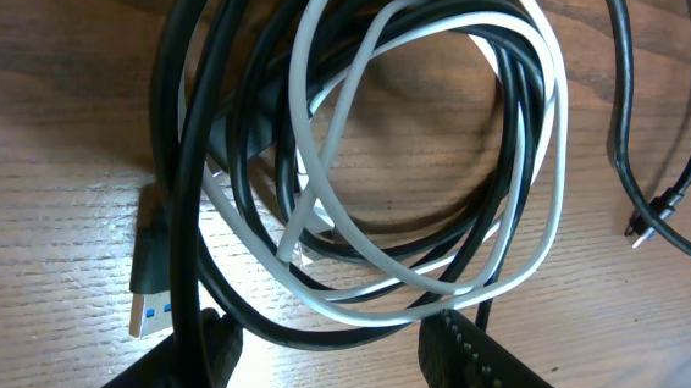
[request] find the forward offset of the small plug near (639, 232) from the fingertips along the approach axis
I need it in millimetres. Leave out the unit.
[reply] 95
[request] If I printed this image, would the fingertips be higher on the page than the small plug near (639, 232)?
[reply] no
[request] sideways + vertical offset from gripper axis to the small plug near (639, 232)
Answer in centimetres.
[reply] right by 15, down by 3
